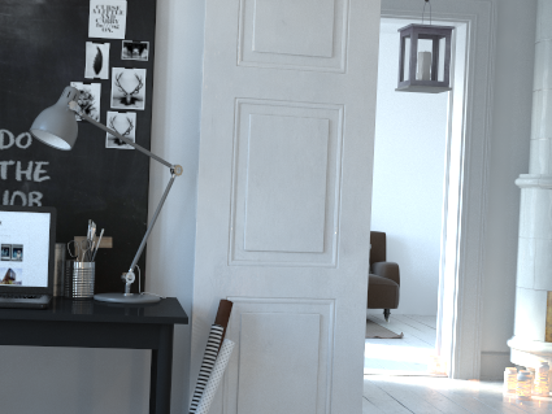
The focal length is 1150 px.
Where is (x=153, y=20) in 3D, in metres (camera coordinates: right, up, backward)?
(-0.45, 0.68, -4.19)

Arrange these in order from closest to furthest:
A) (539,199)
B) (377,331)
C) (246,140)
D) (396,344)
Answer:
(246,140)
(539,199)
(396,344)
(377,331)

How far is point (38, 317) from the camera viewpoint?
3438 mm

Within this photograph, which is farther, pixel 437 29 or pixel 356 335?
pixel 437 29

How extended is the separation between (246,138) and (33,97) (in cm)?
78

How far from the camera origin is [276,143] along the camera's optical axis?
4.18m

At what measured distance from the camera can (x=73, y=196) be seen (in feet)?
13.6

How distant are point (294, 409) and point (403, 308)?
748 cm

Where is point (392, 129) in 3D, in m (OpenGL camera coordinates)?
(1.16, 0.78, -11.56)

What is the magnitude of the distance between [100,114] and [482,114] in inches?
153

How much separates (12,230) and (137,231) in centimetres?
53

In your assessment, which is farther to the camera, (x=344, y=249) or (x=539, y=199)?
(x=539, y=199)

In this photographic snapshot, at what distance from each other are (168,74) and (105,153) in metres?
0.38

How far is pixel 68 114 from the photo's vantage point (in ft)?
12.1

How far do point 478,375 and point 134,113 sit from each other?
13.4 feet

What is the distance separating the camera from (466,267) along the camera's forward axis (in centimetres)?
752

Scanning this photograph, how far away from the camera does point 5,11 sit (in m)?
4.11

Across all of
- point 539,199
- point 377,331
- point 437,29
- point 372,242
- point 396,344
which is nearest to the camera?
point 437,29

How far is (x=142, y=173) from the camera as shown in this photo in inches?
165

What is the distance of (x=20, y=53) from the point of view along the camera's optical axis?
13.5 ft

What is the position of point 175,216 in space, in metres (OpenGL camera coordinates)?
(-0.37, -0.03, -4.27)

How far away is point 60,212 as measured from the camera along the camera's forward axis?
4.15 metres
